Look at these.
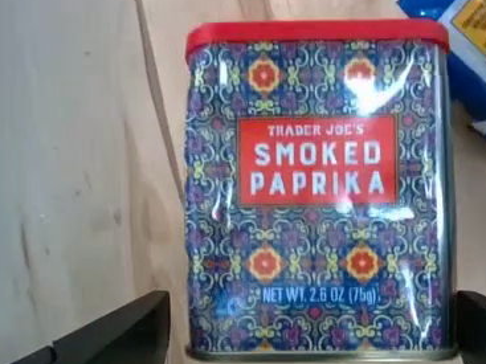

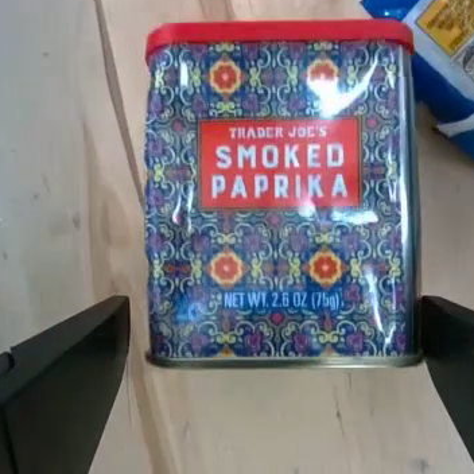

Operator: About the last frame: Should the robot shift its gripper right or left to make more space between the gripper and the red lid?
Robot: left
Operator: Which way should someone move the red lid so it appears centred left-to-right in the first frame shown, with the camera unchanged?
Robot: left
